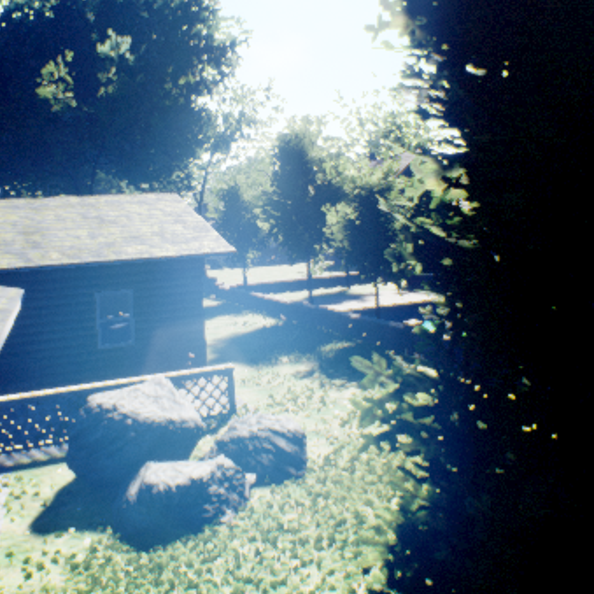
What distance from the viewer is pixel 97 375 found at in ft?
51.4

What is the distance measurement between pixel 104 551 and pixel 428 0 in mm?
7784

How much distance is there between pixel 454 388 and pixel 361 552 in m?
3.18

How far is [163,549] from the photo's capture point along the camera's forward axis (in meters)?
7.51

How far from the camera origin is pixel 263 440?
9.64 meters

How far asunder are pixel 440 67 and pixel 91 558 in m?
7.28

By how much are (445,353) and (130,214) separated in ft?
49.7

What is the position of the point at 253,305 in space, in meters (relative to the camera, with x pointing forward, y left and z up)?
(29.95, 2.43, -0.30)

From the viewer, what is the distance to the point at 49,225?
16.4 meters

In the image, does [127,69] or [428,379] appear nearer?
[428,379]

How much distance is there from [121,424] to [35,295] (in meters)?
7.59

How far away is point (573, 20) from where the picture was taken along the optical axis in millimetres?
5414

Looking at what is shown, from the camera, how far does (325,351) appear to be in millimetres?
18504

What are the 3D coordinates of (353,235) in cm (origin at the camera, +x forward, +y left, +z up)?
(1936, -184, 220)

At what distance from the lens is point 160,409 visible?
940cm

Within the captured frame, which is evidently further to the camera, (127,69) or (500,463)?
(127,69)

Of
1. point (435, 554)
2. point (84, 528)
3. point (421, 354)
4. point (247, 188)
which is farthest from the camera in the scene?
point (247, 188)

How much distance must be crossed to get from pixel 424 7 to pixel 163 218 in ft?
43.3

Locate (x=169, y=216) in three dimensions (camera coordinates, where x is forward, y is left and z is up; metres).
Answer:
(18.24, 4.32, 2.75)

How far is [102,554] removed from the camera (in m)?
7.32

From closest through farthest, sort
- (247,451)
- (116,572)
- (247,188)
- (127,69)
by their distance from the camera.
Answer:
(116,572)
(247,451)
(247,188)
(127,69)

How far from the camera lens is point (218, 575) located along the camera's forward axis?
6953 mm

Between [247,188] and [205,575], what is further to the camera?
[247,188]
